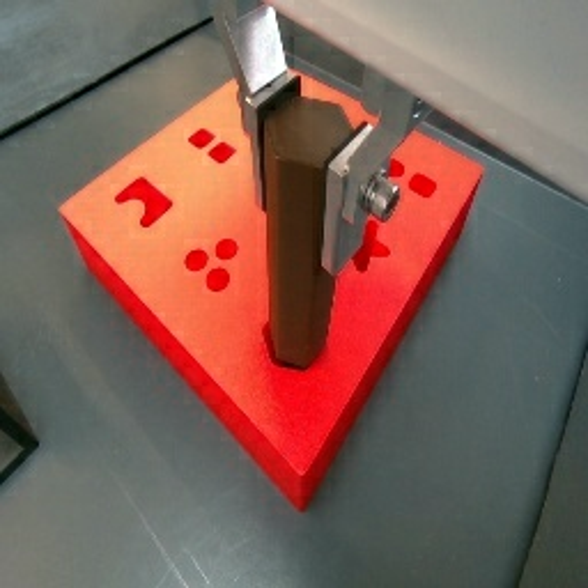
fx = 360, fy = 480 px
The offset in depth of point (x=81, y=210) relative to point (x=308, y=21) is 169 millimetres.
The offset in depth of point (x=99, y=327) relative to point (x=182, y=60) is -205 millimetres.
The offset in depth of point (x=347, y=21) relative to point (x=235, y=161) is -203 millimetres.
